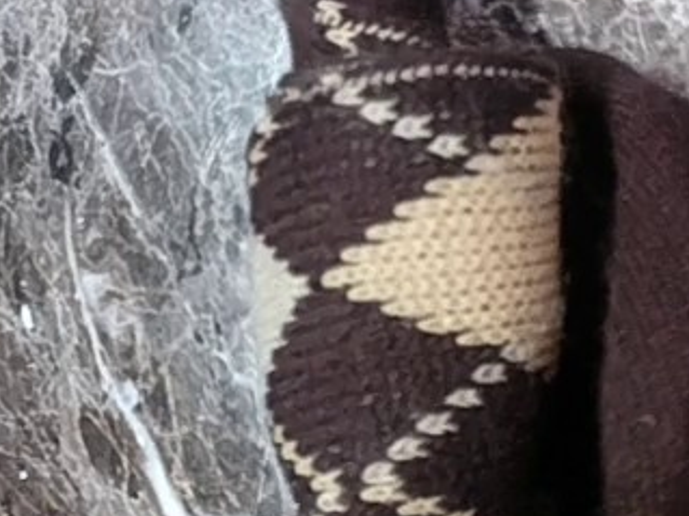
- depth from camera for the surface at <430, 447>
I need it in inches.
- approximately 2.4in
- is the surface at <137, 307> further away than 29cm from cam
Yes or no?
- no
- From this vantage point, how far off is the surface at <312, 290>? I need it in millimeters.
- approximately 67mm
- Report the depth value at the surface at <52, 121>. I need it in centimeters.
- approximately 13.9cm
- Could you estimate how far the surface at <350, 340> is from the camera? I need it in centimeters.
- approximately 6.4cm
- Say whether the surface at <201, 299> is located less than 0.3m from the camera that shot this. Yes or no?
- yes
